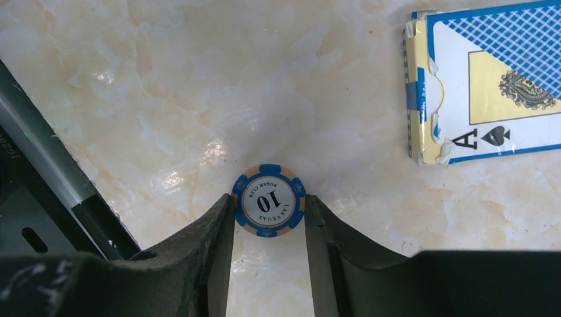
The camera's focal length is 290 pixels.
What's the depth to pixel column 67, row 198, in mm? 147 mm
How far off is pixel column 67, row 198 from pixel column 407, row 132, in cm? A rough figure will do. 18 cm
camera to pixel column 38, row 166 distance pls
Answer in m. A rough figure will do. 0.14 m
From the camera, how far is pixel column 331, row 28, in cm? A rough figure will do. 14 cm
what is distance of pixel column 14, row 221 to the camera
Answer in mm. 139 mm
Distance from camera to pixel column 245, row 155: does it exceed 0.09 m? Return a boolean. true
